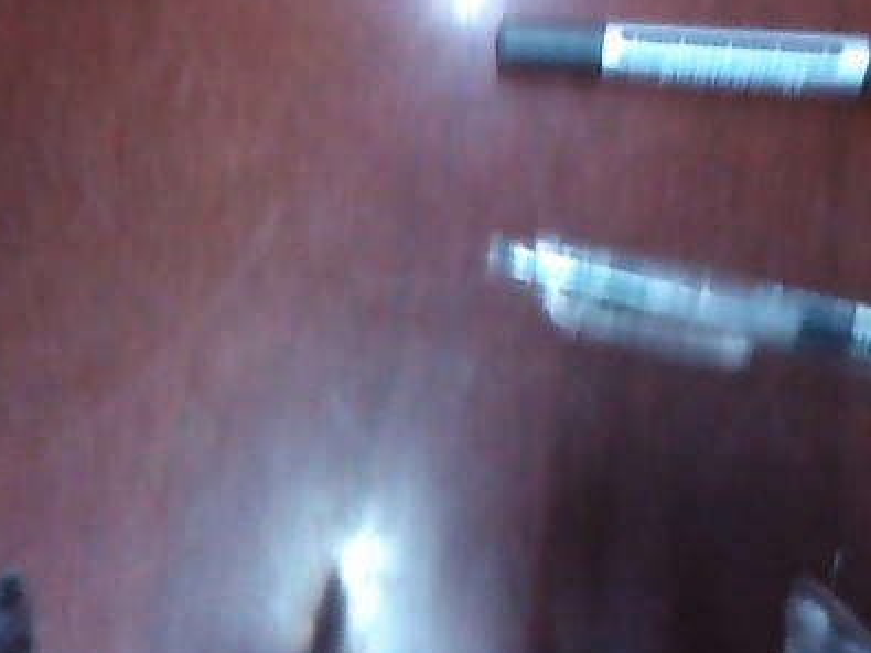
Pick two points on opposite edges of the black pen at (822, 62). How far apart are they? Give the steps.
Real size ≈ 1.3 cm
Opposite edges: (820, 94), (825, 33)
Size in the image = sqrt((825 - 820)^2 + (94 - 33)^2) = 61 px
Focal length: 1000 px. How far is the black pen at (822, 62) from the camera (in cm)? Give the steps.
Distance = focal length * real size / size in the image = 1000 * 1.3 / 61 = 21.3 cm
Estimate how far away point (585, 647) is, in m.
0.185
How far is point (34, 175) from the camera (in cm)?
21.6
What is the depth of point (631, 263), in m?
0.207
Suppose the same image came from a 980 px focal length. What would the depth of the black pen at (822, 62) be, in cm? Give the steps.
Distance = focal length * real size / size in the image = 980 * 1.3 / 61 = 20.9 cm
